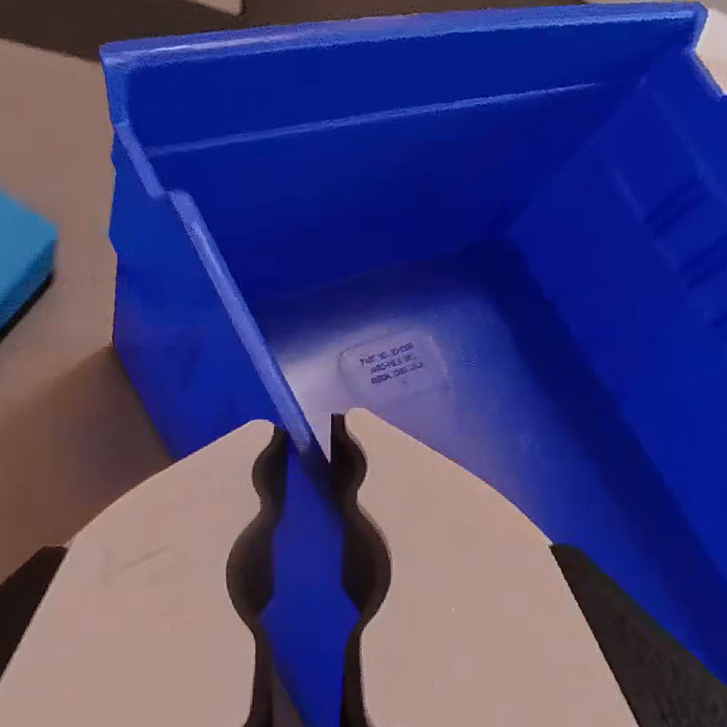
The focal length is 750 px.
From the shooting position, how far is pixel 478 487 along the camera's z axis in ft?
0.35

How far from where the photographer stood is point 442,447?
0.27 m

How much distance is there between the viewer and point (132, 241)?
18.0cm

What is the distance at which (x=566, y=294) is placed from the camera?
1.078 ft

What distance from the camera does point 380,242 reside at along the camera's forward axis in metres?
0.29
